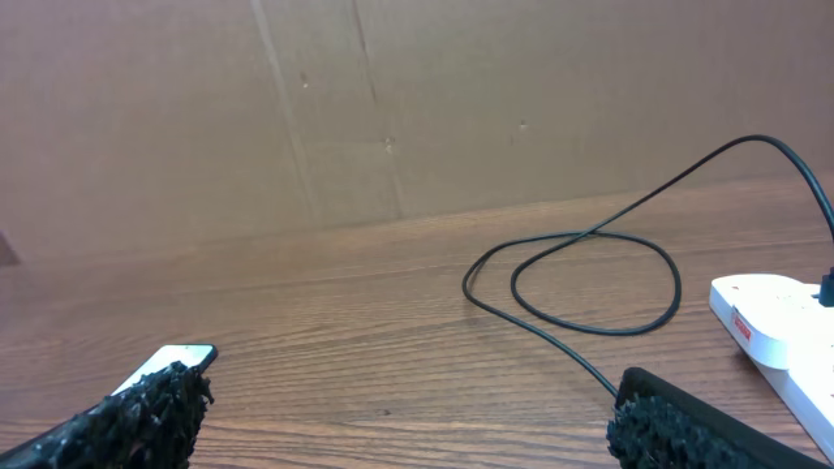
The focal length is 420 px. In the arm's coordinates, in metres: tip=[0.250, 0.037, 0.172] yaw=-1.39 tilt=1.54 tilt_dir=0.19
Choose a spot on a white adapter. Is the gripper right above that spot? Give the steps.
White adapter: pixel (769, 310)
Where the gripper would land: below the image
Gap right in the image ~ 0.205 m
Gap up in the image ~ 0.153 m
Image right, in the arm's axes = (cos(yaw), sin(yaw)) = (cos(-1.39), sin(-1.39)) = (0.180, -0.984)
Image up, in the arm's axes = (-sin(yaw), cos(yaw)) = (0.984, 0.180)
Move = gap right * image right + gap up * image up = 0.205 * (0.180, -0.984) + 0.153 * (0.984, 0.180) = (0.187, -0.174) m
New position = tip + move = (0.250, 0.037) + (0.187, -0.174) = (0.437, -0.137) m
Length of the move = sqrt(0.187**2 + (-0.174)**2) = 0.255 m
Lined up (within 0.02 m)? 0.255 >= 0.02, so no
